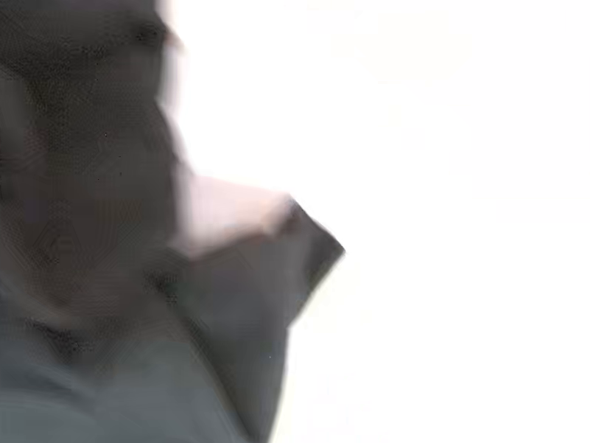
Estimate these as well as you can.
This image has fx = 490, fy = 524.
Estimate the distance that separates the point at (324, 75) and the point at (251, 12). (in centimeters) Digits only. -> 3.8
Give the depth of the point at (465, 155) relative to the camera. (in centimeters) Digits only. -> 22.6
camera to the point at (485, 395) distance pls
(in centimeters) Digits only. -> 22.0
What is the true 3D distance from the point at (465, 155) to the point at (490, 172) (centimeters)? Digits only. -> 1.5
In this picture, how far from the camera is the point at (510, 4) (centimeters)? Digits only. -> 24.0
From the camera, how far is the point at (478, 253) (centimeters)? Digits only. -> 22.4
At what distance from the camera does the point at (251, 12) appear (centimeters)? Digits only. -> 19.9
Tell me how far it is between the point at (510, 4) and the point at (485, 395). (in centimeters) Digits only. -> 17.2
